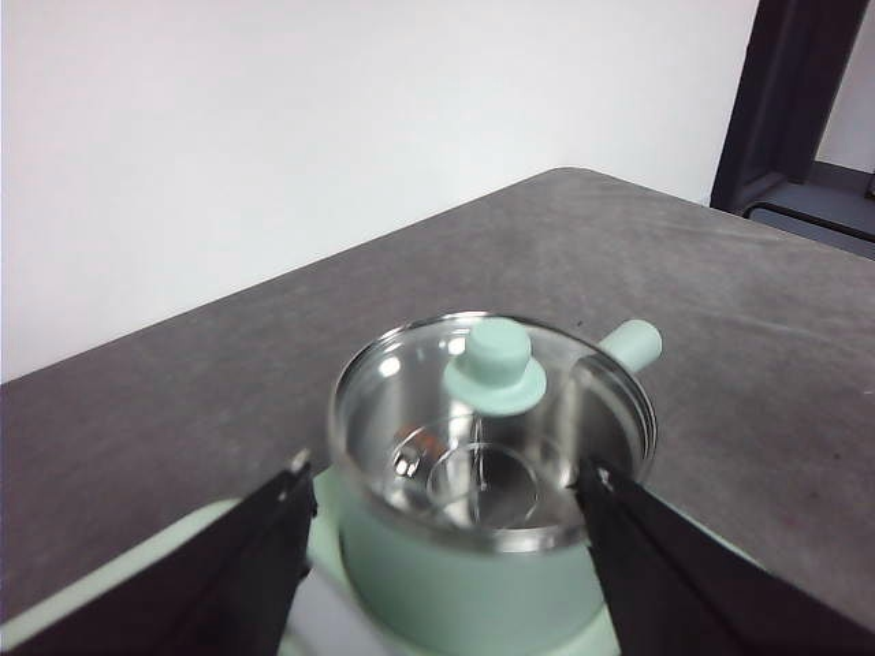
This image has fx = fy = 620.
- Depth of the lid knob located at [498, 365] from the viewer?
- 28.0 cm, roughly.
- How much lateral travel brings the tool tip in line with the lid knob located at [498, 365]?
- 2.2 cm right, approximately.
